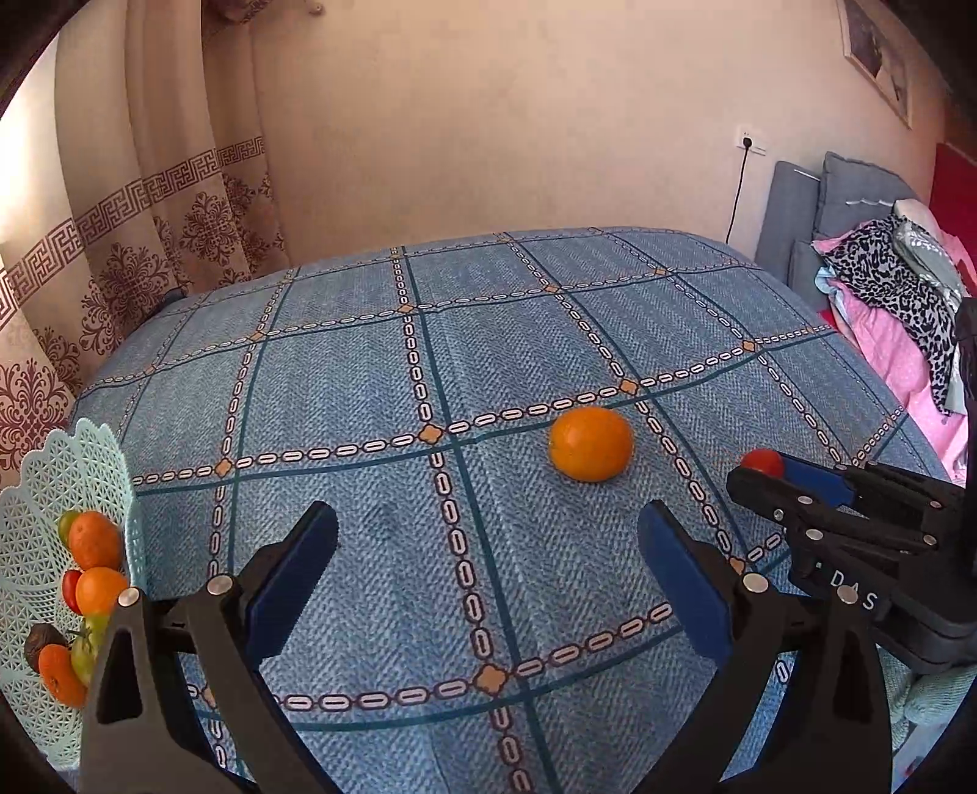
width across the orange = 44 millimetres
